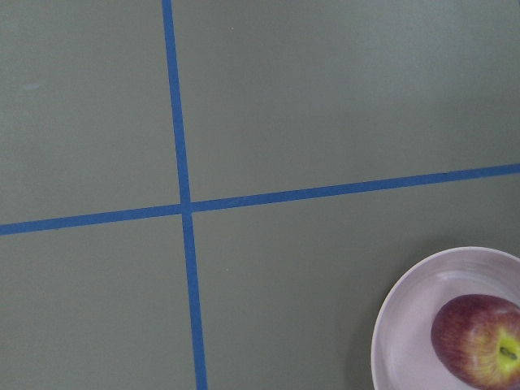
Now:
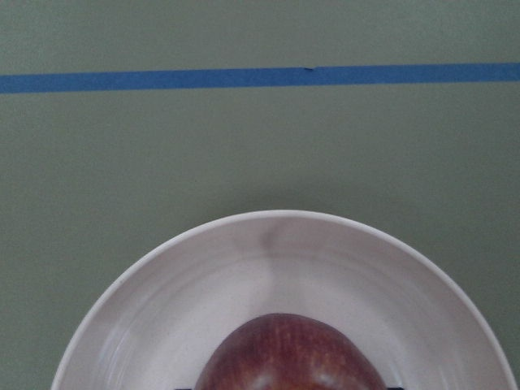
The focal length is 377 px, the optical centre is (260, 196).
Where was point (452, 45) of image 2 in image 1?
[512, 156]
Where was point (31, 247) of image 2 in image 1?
[326, 277]
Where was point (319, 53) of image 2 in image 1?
[450, 166]
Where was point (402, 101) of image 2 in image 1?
[493, 186]
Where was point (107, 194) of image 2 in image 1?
[360, 246]
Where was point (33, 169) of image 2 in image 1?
[320, 237]
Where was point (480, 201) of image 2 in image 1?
out of view
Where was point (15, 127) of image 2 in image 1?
[307, 216]
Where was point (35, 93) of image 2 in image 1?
[315, 197]
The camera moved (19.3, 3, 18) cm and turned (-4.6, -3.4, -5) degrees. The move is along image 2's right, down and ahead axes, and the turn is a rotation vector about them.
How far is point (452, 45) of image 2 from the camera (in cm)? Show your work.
In image 1: (512, 156)
Lens distortion: small
Corrected for the turn = (512, 156) rotated by (4.6, 3.4, 5) degrees = (553, 147)
Disparity in y = 147 - 45 = 102 px
Pixels from centre = 147 - 196 = -49 px
Depth = (focal length * move down - pixels from centre * move ahead) / disparity = (377 * 3 - (-49) * 18) / 102 = (1131 - (-882)) / 102 = 2013 / 102 = 19.7 cm
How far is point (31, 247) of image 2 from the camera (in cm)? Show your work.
In image 1: (326, 277)
Lens distortion: small
Corrected for the turn = (326, 277) rotated by (4.6, 3.4, 5) degrees = (342, 253)
Disparity in x = 342 - 31 = 311 px
Pixels from centre = 342 - 260 = 82 px
Depth = (focal length * move right - pixels from centre * move ahead) / disparity = (377 * 19.3 - 82 * 18) / 311 = (7276.1 - 1476) / 311 = 5800.1 / 311 = 18.6 cm
